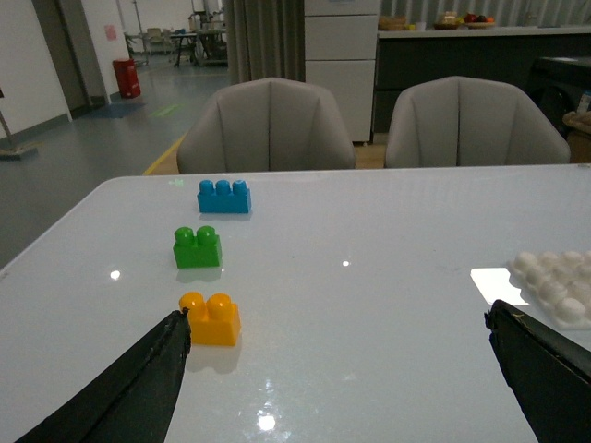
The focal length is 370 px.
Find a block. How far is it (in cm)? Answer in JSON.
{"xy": [223, 198], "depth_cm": 68.7}
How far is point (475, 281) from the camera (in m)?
0.502
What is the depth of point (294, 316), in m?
0.461
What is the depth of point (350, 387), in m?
0.372
